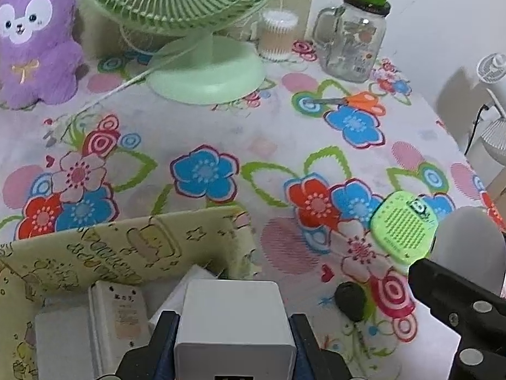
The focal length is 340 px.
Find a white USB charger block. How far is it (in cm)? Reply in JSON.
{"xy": [234, 338], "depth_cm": 10.1}
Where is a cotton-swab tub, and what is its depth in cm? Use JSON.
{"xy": [278, 34], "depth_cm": 44.5}
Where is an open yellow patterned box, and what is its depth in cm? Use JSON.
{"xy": [116, 246], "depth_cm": 22.8}
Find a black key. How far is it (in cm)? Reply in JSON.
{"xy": [349, 300], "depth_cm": 29.5}
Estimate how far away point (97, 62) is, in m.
0.475
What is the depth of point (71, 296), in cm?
26.1
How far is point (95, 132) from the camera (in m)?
0.389
